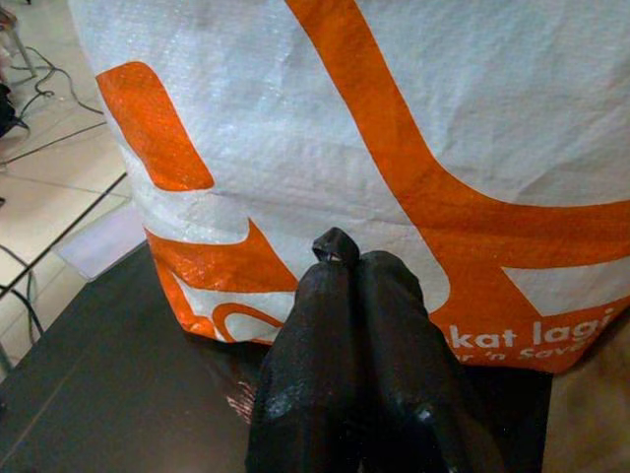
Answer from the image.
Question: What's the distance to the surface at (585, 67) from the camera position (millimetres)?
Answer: 109

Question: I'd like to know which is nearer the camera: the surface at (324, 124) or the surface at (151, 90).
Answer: surface at (324, 124)

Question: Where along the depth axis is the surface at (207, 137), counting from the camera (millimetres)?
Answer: 160

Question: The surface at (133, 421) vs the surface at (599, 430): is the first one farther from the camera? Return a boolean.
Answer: true

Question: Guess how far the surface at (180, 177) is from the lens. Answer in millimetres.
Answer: 179

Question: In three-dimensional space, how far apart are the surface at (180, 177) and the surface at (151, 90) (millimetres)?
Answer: 38

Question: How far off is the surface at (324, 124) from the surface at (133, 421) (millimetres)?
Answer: 207

